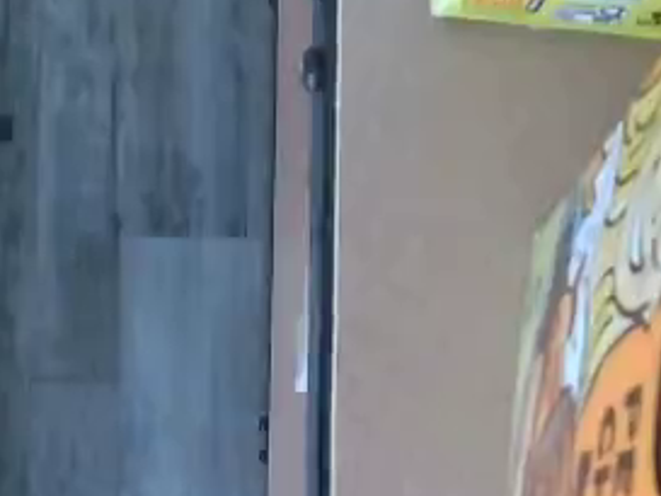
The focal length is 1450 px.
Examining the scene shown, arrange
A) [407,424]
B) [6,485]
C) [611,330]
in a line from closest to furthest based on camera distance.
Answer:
1. [611,330]
2. [407,424]
3. [6,485]

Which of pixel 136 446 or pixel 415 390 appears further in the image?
pixel 136 446

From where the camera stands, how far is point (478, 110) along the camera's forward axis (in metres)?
0.28

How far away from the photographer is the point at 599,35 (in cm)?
28.0

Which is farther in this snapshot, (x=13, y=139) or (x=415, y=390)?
(x=13, y=139)

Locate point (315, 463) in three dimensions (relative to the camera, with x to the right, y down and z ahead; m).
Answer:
(-0.003, 0.040, 0.273)

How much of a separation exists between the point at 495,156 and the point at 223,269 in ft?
2.36

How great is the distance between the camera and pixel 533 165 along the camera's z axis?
10.76 inches

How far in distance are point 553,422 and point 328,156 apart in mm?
92

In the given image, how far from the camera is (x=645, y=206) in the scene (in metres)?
0.17

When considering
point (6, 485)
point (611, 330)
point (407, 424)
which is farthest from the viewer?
point (6, 485)

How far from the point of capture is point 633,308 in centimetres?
16.7

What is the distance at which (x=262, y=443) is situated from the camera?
0.95 meters

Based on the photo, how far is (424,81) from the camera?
0.28m

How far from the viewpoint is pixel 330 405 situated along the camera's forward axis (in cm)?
26.5

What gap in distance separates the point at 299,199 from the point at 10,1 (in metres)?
0.26

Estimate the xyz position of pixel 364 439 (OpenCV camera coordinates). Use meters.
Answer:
(0.006, 0.034, 0.259)

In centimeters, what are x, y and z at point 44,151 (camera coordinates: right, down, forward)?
(-18.5, -6.2, 100.0)

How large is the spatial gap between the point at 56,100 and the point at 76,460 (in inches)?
9.45

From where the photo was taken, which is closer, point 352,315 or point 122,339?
point 352,315

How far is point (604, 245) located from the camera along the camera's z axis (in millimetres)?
193

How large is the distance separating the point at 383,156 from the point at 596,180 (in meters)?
0.07

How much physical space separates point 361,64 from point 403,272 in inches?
1.59
